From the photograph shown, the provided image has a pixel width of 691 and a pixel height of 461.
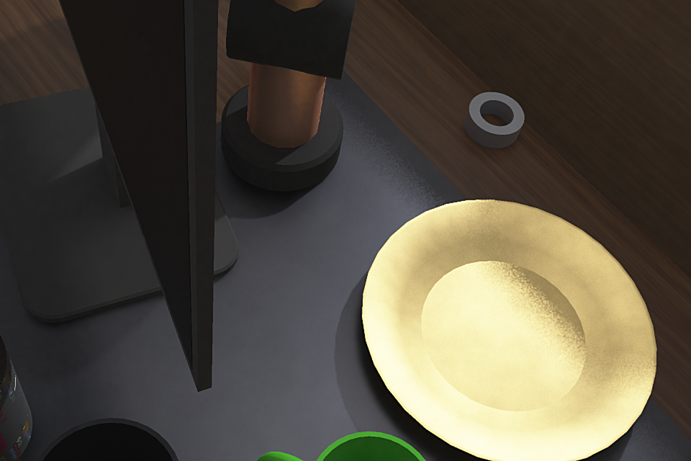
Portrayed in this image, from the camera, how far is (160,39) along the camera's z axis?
1.088 feet

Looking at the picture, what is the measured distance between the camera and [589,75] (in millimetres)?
1078

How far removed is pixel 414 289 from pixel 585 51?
484 mm

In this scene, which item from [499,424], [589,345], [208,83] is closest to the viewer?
[208,83]

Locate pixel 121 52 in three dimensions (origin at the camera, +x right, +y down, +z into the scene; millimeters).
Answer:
(-107, -85, 433)

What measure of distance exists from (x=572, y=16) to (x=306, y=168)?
0.470m

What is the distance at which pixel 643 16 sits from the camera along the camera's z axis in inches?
38.42

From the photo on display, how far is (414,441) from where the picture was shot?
26.07 inches

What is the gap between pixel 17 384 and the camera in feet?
1.900

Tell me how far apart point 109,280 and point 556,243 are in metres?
0.366

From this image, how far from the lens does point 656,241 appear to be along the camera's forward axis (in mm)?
1117

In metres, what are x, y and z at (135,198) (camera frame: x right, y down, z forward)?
(-0.123, -0.019, 0.532)

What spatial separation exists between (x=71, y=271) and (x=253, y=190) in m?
0.166

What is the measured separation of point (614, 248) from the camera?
78.7 cm

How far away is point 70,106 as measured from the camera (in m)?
0.784

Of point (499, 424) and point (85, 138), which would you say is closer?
point (499, 424)

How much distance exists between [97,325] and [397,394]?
231mm

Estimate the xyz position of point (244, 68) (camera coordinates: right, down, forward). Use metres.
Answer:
(-0.095, -0.152, 0.850)

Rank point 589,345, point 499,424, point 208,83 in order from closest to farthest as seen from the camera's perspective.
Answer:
point 208,83 → point 499,424 → point 589,345

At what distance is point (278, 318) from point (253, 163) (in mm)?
133

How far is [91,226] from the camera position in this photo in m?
0.719

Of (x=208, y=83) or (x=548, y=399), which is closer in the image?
(x=208, y=83)
